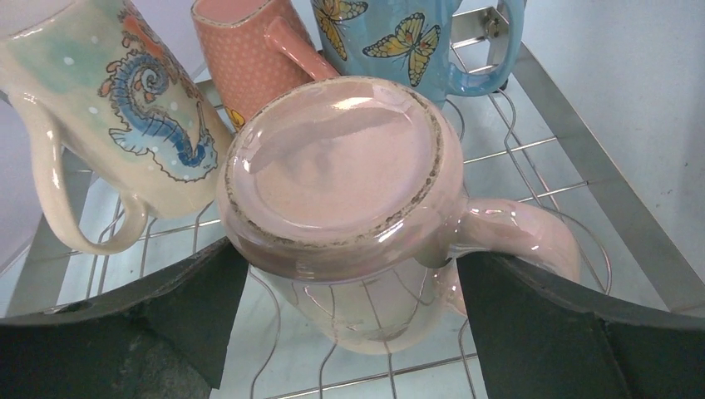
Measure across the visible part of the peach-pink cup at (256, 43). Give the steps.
Actual span ≈ 6.5 cm
Edges: (209, 69), (300, 19)
Apparent span = √((300 - 209)² + (69 - 19)²) = 104 px
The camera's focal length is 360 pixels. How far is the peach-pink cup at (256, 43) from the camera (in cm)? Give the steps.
Depth = focal length · actual span / apparent span = 360 · 6.5 / 104 = 22.5 cm
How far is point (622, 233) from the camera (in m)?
0.203
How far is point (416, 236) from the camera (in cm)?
9.9
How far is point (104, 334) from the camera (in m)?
0.063
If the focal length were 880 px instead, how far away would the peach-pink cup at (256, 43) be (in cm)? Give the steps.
Depth = focal length · actual span / apparent span = 880 · 6.5 / 104 = 55.0 cm
